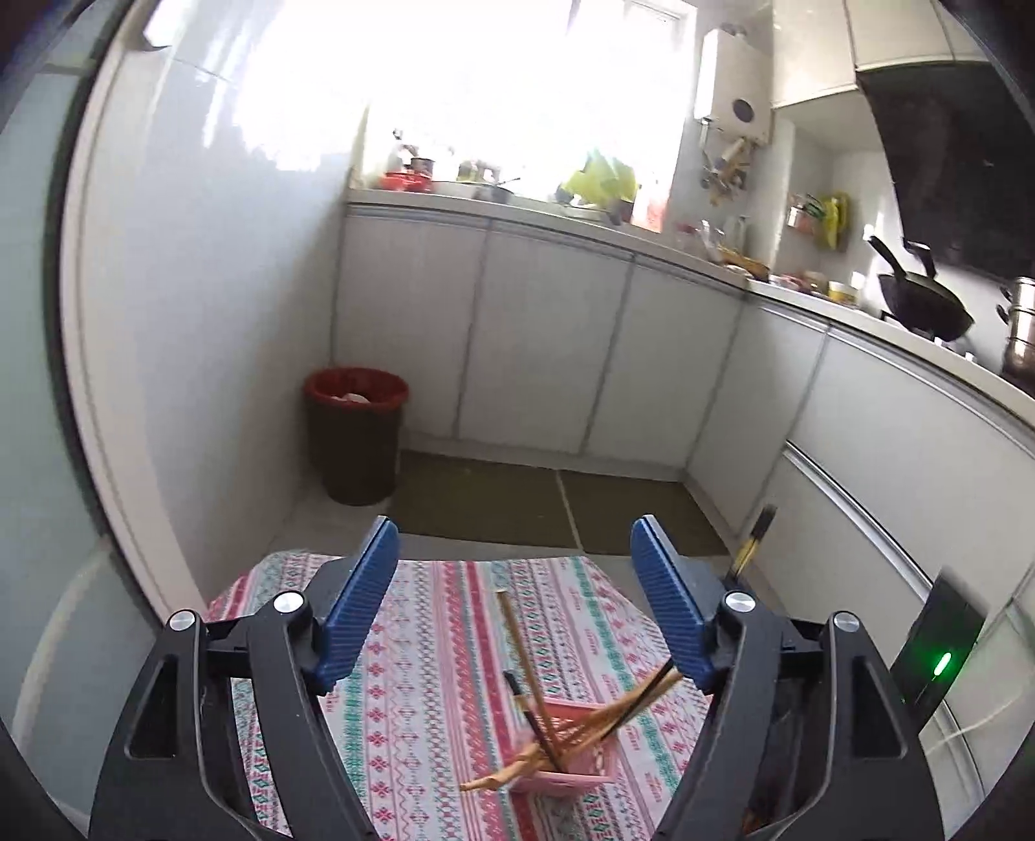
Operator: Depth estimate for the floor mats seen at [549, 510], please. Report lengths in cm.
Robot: It's 113.6 centimeters away.
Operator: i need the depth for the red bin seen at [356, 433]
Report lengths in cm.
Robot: It's roughly 87.9 centimeters from the lens.
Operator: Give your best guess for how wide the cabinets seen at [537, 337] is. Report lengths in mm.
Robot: Something like 400 millimeters.
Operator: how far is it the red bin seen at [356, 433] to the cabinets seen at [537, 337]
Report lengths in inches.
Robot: Looks like 21.8 inches.
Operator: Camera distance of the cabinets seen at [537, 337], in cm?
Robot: Around 110.3 centimeters.
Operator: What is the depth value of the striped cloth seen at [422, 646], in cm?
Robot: I'd estimate 39.8 centimeters.
